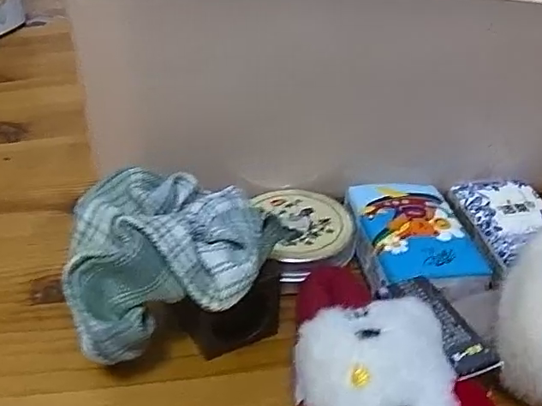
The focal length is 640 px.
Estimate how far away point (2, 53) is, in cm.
46.3
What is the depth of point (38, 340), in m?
0.24
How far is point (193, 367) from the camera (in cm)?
23.9
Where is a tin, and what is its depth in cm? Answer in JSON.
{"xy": [303, 225], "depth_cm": 27.3}
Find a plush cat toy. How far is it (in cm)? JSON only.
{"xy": [387, 395], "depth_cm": 17.6}
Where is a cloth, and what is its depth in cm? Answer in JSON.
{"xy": [151, 258], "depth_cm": 20.3}
